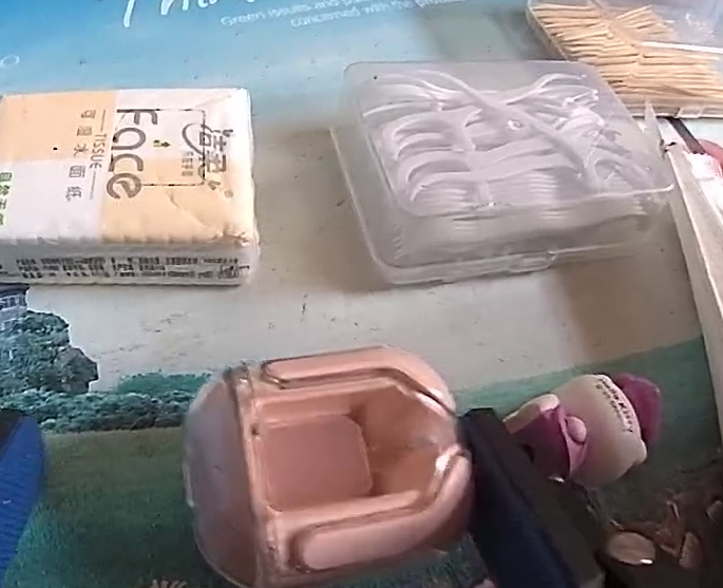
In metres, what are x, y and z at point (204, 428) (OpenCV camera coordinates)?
(-0.025, 0.022, 0.104)

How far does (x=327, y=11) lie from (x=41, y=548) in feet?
0.60

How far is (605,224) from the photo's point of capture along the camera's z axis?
0.15 meters

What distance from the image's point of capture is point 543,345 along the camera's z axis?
0.15 meters

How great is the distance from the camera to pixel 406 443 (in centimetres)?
10.3

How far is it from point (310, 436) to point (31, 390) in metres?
0.06

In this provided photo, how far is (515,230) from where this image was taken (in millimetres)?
146

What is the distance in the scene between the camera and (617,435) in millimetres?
118

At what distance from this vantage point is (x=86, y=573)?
0.10 m

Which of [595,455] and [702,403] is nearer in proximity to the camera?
[595,455]

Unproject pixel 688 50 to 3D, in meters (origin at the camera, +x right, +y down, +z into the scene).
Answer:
(0.132, -0.090, 0.219)

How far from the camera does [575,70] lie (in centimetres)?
17.2

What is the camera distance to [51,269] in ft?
0.42

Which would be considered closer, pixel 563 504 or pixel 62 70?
pixel 563 504

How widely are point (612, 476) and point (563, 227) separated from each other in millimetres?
59

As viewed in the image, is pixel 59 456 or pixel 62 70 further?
pixel 62 70

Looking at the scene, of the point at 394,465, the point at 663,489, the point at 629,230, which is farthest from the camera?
the point at 629,230

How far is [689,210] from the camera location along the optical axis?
16.7cm

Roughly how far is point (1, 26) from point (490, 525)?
0.680ft

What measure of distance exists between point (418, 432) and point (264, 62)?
129mm

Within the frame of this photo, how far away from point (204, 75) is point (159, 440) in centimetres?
11.1

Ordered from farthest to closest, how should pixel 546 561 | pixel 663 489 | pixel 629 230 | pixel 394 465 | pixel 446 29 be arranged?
pixel 446 29
pixel 629 230
pixel 663 489
pixel 394 465
pixel 546 561

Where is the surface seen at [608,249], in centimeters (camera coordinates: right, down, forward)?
(6.5, -1.0, 16.2)
